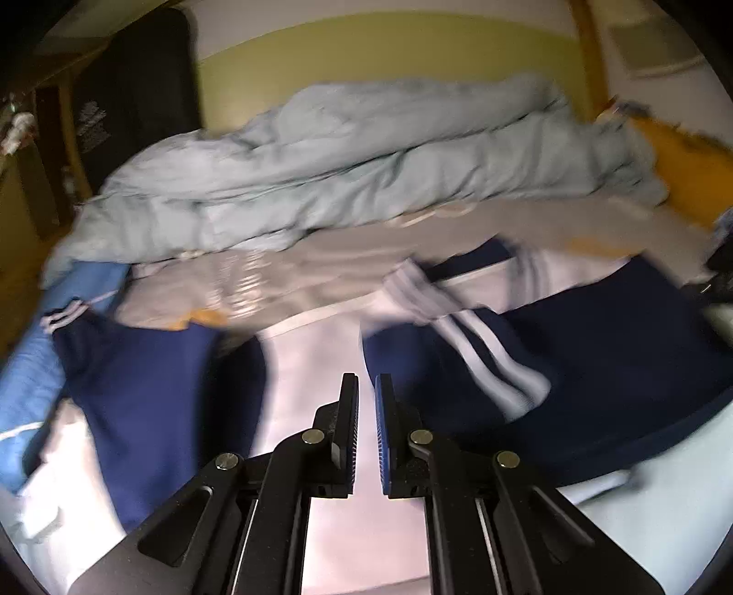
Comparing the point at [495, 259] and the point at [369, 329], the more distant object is the point at [495, 259].
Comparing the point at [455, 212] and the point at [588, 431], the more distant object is the point at [455, 212].
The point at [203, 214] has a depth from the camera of 460 mm.
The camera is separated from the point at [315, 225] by 466 mm.
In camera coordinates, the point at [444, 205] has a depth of 465 mm.
